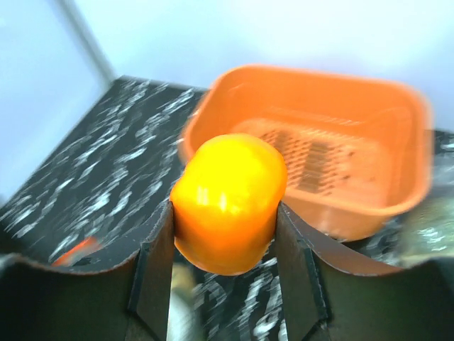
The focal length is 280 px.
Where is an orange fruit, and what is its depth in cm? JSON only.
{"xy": [225, 195], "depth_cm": 13.1}
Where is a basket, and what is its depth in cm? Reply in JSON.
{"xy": [352, 136], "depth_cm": 60.9}
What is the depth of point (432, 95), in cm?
57.7
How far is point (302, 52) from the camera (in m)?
0.611
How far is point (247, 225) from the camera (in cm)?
13.2
